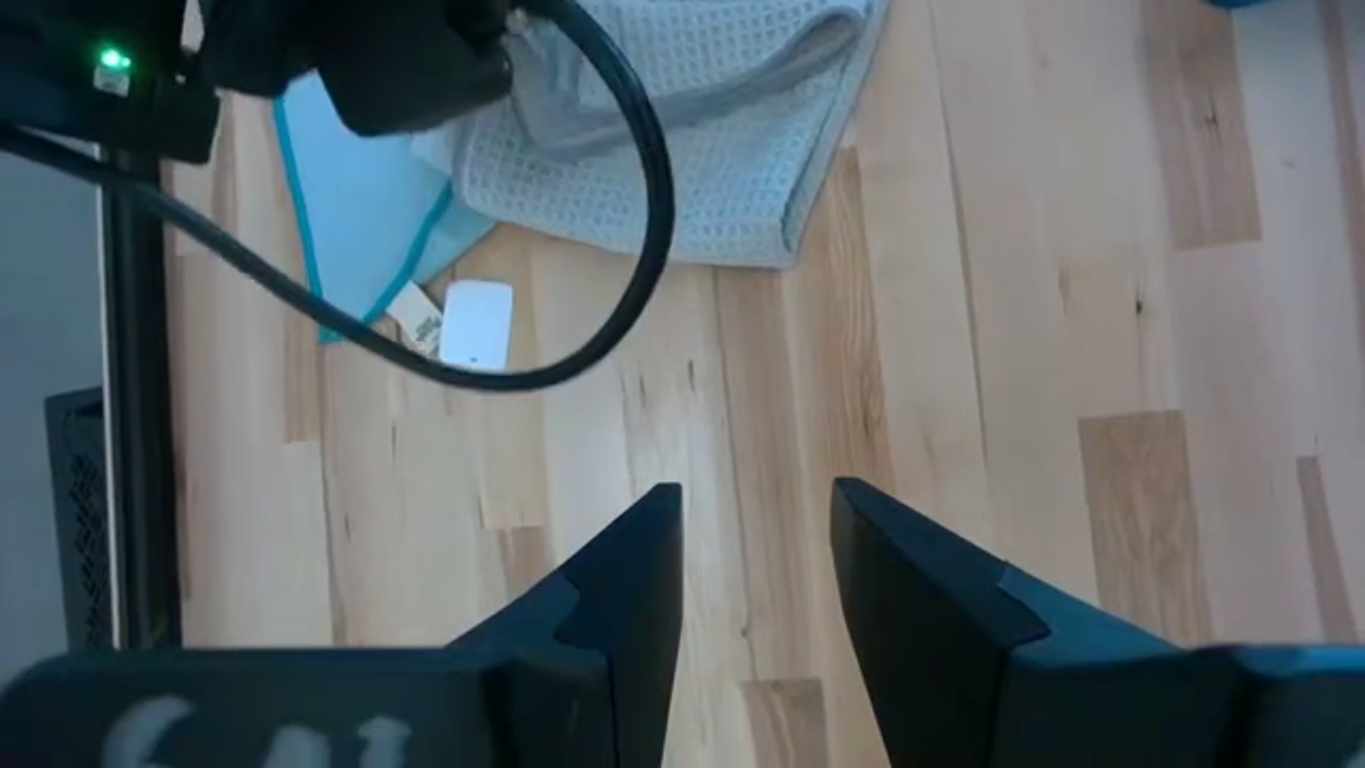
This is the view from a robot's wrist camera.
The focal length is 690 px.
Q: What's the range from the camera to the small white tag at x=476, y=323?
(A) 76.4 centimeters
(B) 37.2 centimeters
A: B
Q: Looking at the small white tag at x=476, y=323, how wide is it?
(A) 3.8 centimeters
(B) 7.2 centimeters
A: A
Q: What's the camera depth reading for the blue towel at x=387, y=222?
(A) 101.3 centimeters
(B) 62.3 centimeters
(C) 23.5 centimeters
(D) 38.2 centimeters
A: D
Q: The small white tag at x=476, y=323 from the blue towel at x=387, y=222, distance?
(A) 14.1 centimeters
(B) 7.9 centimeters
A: B
